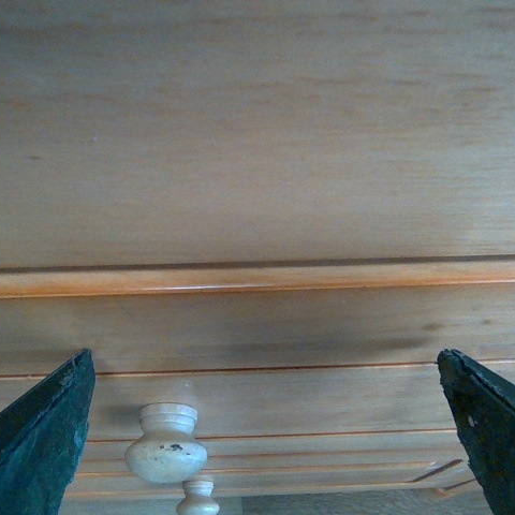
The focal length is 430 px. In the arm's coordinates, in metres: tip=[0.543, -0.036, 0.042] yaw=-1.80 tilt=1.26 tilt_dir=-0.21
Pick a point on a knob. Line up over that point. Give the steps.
Knob: pixel (165, 441)
Spot straight below the gripper: (258, 358)
Gap right in the picture ≈ -0.027 m
Gap up in the picture ≈ -0.007 m
Picture right, in the arm's axes = (cos(yaw), sin(yaw)) = (cos(-1.80), sin(-1.80)) = (-0.227, -0.974)
Picture up, in the arm's axes = (-sin(yaw), cos(yaw)) = (0.974, -0.227)
Move = gap right × picture right + gap up × picture up = -0.027 × (-0.227, -0.974) + (-0.007) × (0.974, -0.227) = (-0.001, 0.028) m
Target = tip + move = (0.543, -0.036) + (-0.001, 0.028) = (0.542, -0.008) m
Distance to move = √((-0.001)² + 0.028²) = 0.028 m
Lined up before moving (within 0.02 m)? 0.028 ≥ 0.02, so no
